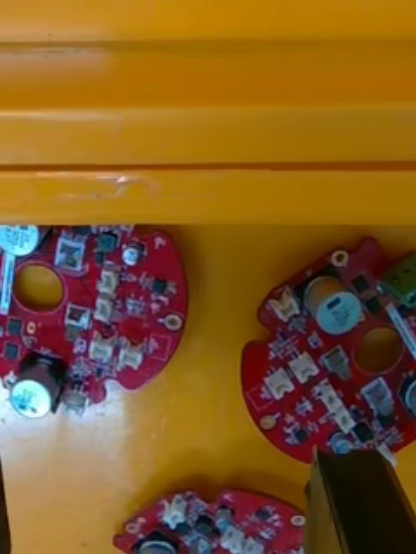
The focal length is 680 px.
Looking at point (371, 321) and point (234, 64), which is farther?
point (371, 321)

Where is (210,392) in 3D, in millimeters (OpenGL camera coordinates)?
(1, -44, -282)

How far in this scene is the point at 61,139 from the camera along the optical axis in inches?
6.44

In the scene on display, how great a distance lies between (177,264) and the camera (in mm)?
239

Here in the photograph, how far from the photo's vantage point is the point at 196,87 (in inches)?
6.93

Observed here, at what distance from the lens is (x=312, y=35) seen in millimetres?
217

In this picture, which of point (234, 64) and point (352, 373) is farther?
point (352, 373)

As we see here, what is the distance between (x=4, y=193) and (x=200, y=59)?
0.074m

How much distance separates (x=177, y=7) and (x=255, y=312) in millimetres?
117

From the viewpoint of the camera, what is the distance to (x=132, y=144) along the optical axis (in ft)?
0.544

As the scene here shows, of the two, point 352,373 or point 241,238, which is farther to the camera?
point 352,373

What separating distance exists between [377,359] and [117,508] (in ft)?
0.418

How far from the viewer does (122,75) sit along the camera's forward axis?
7.31 inches

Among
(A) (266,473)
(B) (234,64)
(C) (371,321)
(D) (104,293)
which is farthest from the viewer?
(A) (266,473)

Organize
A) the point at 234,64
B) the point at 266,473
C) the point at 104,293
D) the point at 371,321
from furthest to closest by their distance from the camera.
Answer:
1. the point at 266,473
2. the point at 371,321
3. the point at 104,293
4. the point at 234,64

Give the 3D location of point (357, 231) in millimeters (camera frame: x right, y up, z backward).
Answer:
(54, 17, -252)

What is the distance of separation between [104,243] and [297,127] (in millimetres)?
93

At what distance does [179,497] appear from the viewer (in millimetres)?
294

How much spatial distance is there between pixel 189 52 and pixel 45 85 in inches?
2.14

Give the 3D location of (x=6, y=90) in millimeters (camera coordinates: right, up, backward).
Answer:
(-53, 48, -171)

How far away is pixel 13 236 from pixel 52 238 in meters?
0.018

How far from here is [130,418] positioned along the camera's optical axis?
286 mm

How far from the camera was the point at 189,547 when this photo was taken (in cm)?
31.0
